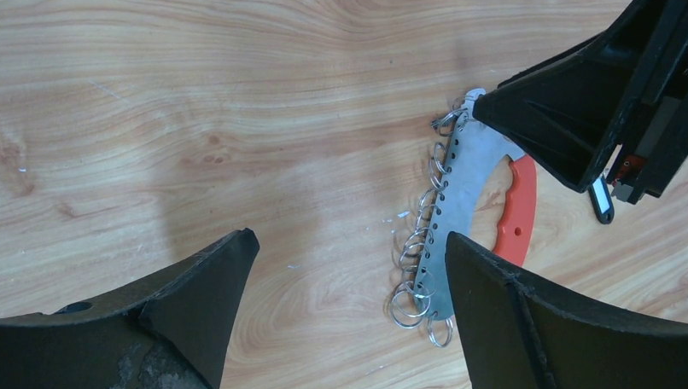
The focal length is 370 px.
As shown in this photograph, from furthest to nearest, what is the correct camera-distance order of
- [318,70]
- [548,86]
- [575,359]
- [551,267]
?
[551,267] > [318,70] > [548,86] > [575,359]

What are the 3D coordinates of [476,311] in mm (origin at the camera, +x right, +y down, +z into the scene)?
(41, 36, 112)

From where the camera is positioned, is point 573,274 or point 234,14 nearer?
point 234,14

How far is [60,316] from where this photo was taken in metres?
0.068

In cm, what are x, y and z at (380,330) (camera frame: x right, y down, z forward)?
(2.3, 8.8, 23.7)

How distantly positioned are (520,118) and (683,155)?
7.5 cm

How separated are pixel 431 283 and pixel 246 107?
16.3cm

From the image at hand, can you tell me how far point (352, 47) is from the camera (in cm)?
23.2

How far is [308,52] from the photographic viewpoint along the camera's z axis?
223 millimetres

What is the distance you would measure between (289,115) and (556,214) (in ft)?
0.730

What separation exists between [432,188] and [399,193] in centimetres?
2.5

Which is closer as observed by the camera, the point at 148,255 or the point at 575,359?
the point at 575,359

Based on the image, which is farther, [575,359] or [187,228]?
[187,228]

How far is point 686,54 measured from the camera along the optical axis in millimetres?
131

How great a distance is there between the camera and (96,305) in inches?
2.99

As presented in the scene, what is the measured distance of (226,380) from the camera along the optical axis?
8.08 inches

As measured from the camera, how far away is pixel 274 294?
214mm

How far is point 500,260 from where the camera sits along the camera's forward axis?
0.111 m

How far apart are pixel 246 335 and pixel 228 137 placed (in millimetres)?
112

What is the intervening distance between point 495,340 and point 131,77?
20.3cm

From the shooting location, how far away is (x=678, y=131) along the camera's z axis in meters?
0.132

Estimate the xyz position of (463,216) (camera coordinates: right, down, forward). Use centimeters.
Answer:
(8.3, 1.5, 25.5)

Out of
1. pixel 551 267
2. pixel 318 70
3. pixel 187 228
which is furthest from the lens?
pixel 551 267
